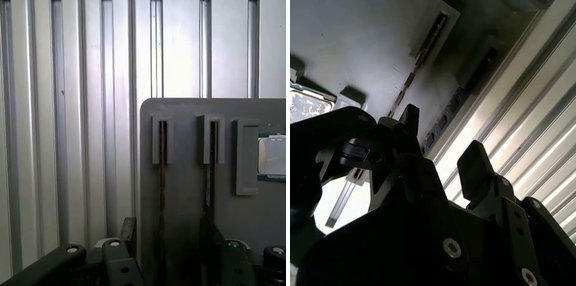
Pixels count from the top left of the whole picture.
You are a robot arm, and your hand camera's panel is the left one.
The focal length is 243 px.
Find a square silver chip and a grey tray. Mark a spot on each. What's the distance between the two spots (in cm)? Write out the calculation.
Square silver chip: pixel (280, 156), depth ≈ 18.4 cm
Grey tray: pixel (185, 178), depth ≈ 19.1 cm
Difference in the image plane ≈ 7.4 cm
Depth difference = 19.1 - 18.4 = 0.7 cm
Total distance = √(difference in the image plane² + depth difference²) = √(7.4² + 0.7²) = 7.4 cm
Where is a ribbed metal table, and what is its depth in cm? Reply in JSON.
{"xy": [47, 122], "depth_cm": 19.3}
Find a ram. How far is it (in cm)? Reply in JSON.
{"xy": [163, 191], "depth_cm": 18.5}
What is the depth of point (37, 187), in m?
0.196
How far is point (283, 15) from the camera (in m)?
0.193
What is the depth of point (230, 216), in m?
0.194
